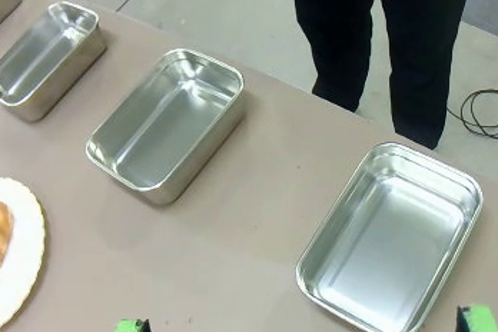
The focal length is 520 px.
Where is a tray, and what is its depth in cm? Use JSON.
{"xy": [179, 115], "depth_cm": 64.0}
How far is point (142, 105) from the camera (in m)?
0.622
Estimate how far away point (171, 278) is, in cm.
54.7
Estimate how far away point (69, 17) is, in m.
0.714
